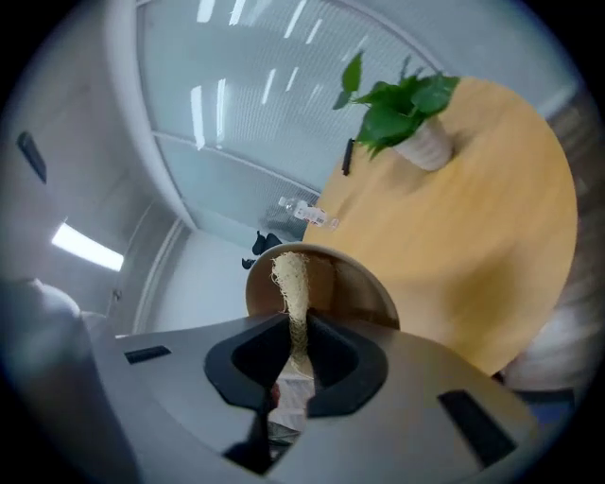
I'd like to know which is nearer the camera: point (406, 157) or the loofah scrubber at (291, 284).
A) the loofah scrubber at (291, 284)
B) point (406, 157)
A
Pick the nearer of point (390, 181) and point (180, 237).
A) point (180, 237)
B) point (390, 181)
B
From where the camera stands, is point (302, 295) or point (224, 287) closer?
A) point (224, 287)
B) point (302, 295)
B
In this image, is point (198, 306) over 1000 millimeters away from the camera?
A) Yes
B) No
A
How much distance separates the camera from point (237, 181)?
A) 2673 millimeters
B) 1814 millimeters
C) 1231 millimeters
C
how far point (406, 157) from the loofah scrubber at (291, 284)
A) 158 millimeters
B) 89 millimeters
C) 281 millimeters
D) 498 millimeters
C
